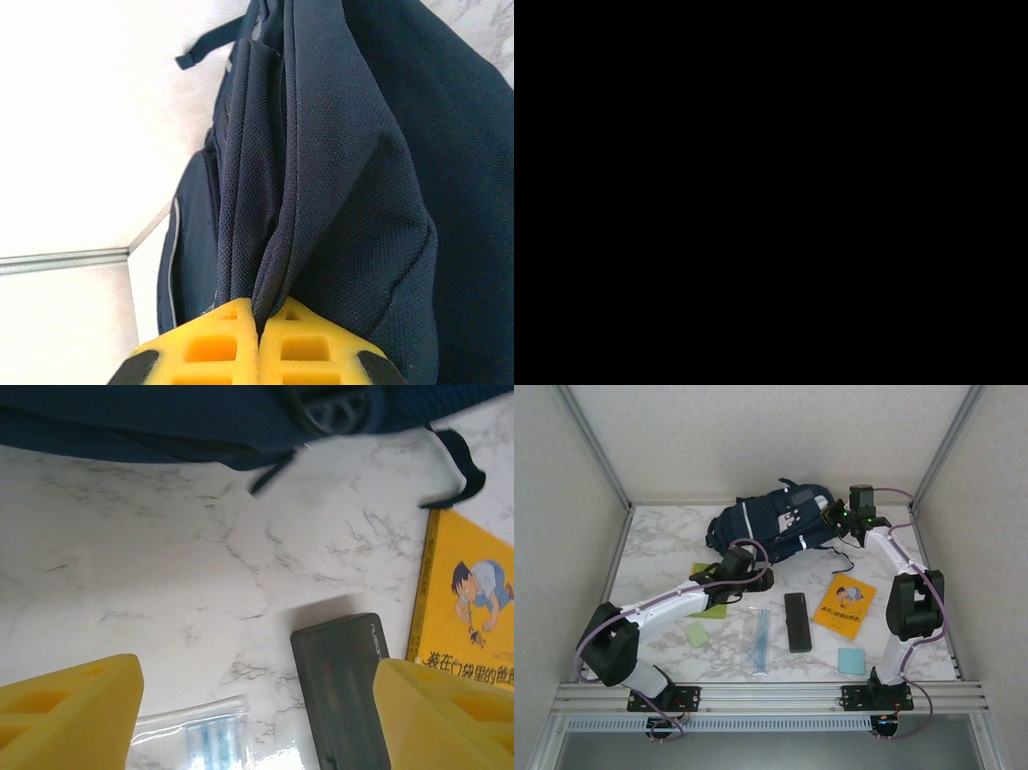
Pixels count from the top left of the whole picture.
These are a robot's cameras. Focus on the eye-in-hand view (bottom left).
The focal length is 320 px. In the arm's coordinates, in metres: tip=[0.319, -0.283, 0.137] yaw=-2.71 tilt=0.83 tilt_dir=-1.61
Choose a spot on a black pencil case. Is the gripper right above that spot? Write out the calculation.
Black pencil case: pixel (341, 693)
Spot straight below the gripper: (175, 675)
Offset right in the image ≈ 0.110 m
Offset up in the image ≈ -0.012 m
Image right, in the arm's axes = (cos(yaw), sin(yaw)) = (cos(-2.71), sin(-2.71)) = (-0.908, -0.418)
Image up, in the arm's axes = (-sin(yaw), cos(yaw)) = (0.418, -0.908)
Move = offset right × image right + offset up × image up = 0.110 × (-0.908, -0.418) + (-0.012) × (0.418, -0.908) = (-0.105, -0.035) m
Target = tip + move = (0.319, -0.283) + (-0.105, -0.035) = (0.214, -0.318) m
Length of the move = √((-0.105)² + (-0.035)²) = 0.111 m
Lined up (within 0.02 m)? 0.111 ≥ 0.02, so no
